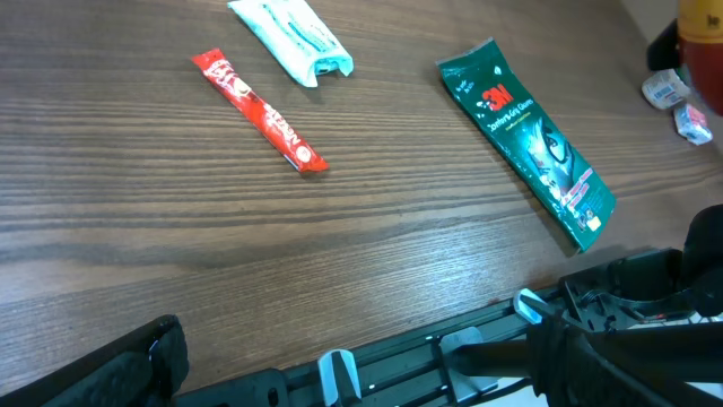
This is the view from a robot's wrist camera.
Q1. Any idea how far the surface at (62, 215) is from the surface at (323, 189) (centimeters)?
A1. Just about 19.6 cm.

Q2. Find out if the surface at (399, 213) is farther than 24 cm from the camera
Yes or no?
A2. Yes.

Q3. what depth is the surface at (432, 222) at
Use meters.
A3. Roughly 0.377 m.

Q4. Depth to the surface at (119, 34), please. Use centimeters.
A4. 32.2 cm or so.

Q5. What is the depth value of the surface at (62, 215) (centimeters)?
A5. The depth is 25.3 cm.

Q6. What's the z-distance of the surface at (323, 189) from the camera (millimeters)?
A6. The camera is 342 mm from the surface at (323, 189).

